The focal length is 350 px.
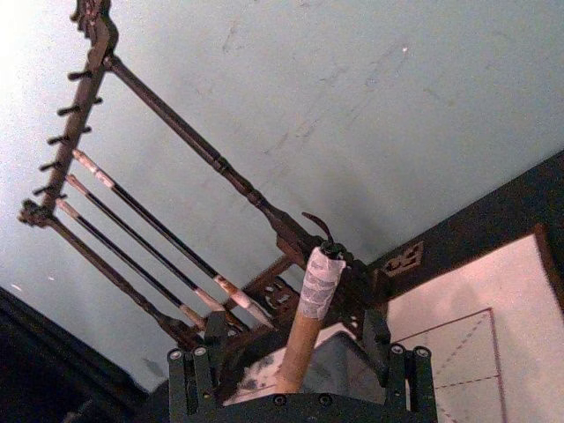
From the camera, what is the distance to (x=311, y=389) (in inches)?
8.19

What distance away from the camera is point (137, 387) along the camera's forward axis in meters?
0.961

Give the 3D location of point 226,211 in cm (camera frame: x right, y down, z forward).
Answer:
(-7.4, 0.0, 48.1)

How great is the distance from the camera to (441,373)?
223 mm

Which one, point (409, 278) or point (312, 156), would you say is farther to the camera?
point (312, 156)

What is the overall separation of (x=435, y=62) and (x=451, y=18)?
1.32 inches

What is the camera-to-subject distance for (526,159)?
1.011 feet

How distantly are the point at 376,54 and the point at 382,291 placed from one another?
0.219 meters

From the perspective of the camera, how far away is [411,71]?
0.997 ft

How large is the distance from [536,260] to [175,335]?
39.2cm

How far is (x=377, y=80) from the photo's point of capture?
318 millimetres

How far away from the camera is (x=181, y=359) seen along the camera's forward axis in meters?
0.135

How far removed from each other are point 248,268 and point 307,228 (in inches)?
5.29

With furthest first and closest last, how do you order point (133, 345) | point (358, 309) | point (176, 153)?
point (133, 345), point (176, 153), point (358, 309)

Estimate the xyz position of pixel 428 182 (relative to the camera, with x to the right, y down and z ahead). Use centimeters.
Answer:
(15.2, -3.0, 35.3)

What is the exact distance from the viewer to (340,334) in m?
0.230

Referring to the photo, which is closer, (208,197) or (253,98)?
(253,98)

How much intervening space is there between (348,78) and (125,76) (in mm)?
197

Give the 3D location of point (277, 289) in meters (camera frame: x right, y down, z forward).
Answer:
(-0.003, 0.078, 0.348)

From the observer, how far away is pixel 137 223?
566mm

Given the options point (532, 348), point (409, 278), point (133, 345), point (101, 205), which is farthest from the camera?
point (133, 345)

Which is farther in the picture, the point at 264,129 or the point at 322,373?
the point at 264,129

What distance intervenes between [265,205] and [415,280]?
6.19 inches
